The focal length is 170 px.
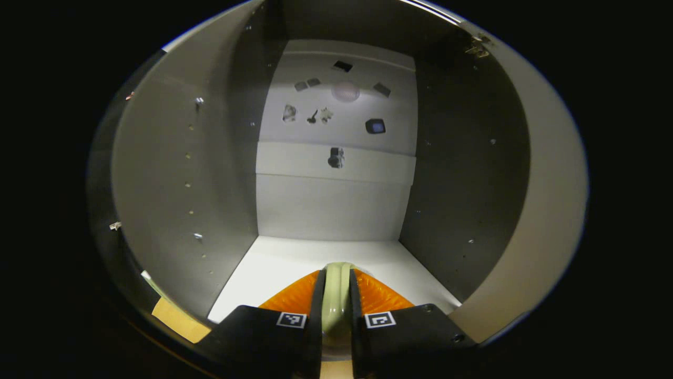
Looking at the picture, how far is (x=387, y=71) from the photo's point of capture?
30.8 cm

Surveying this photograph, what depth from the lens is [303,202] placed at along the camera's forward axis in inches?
13.99

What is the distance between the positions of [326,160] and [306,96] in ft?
0.574

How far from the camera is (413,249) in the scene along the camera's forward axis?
335mm

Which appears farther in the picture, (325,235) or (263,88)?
(325,235)

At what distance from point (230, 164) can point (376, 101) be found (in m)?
0.332

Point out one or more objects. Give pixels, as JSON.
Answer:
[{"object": "grey-walled cabinet", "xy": [179, 173]}]

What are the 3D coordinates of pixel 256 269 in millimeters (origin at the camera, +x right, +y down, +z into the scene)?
(-136, 153, 240)

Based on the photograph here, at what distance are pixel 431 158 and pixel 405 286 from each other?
278 mm

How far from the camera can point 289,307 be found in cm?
7.2

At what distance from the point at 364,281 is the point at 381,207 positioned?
0.922 ft

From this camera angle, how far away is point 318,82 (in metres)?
0.306

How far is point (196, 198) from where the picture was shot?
138 mm

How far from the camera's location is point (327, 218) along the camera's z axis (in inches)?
14.58

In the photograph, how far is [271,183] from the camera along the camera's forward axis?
339 millimetres

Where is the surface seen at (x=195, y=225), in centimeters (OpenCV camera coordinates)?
(-15.4, 4.1, 13.4)

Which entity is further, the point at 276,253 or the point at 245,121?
the point at 276,253
